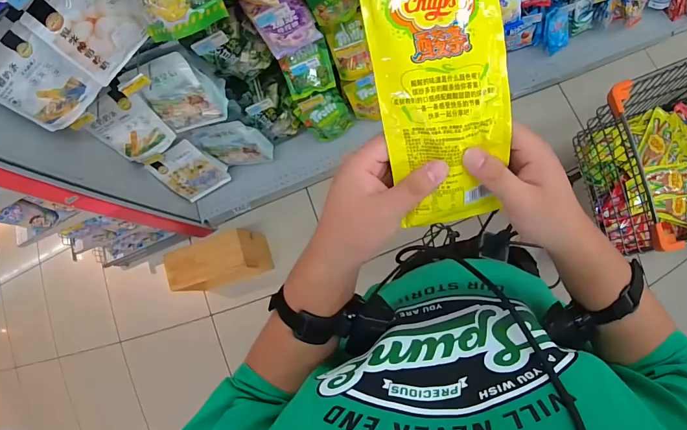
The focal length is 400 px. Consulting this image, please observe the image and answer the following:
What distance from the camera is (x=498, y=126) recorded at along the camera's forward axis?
0.282 metres

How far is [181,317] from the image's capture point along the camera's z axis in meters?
1.664

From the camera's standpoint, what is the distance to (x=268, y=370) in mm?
382

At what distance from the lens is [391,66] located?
0.269 metres

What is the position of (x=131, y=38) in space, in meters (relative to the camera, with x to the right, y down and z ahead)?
(-0.457, -0.375, 0.710)

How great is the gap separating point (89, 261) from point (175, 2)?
1.679m

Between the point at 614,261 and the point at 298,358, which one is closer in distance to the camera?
the point at 614,261

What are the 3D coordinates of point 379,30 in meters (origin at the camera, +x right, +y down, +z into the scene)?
(0.026, -0.130, 0.259)

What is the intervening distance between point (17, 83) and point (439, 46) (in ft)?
2.911

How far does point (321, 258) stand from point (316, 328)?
81 mm

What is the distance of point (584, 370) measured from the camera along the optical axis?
0.250 m

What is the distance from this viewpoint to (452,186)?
0.306m

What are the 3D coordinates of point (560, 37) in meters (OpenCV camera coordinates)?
(0.806, -0.629, 1.199)

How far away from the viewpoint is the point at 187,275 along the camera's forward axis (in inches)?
54.38

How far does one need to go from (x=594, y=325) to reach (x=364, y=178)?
257 millimetres

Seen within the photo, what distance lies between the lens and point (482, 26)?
0.802 feet

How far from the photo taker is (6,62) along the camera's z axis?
0.576m

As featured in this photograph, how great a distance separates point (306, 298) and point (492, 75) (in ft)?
0.789

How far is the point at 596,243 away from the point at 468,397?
0.550ft
